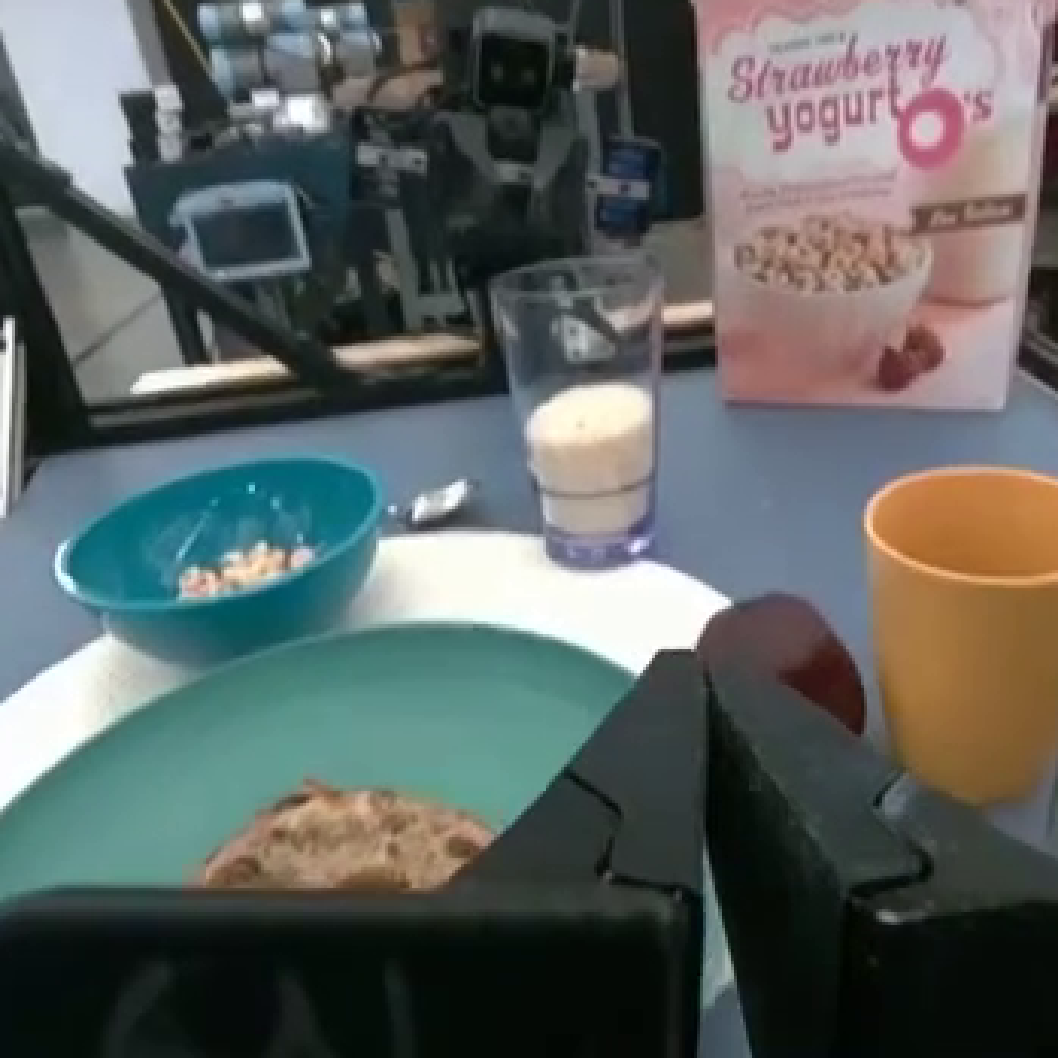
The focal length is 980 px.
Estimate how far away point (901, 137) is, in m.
0.57
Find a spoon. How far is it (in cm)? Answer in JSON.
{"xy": [444, 501], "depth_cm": 58.1}
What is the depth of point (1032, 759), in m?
0.32
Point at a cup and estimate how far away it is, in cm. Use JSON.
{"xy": [577, 304], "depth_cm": 44.2}
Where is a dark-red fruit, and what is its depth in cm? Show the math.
Pixel: (765, 635)
Edges: (718, 613), (863, 683)
Size in the image = sqrt((863 - 718)^2 + (683 - 613)^2) = 161 px
Real size ≈ 5.7 cm
Depth = focal length * real size / size in the image = 980 * 5.7 / 161 = 34.7 cm
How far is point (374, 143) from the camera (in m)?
0.56
